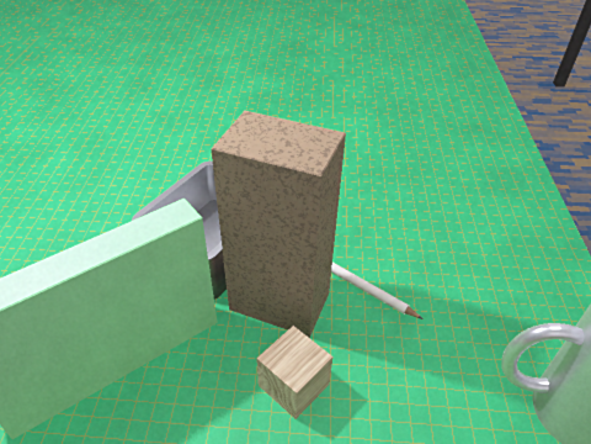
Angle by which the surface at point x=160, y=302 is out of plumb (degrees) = 0
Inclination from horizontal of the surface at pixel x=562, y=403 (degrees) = 90
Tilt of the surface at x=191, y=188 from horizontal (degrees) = 90
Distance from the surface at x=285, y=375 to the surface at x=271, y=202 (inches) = 4.7
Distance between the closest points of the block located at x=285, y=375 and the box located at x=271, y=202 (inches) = 0.7
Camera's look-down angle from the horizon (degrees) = 43
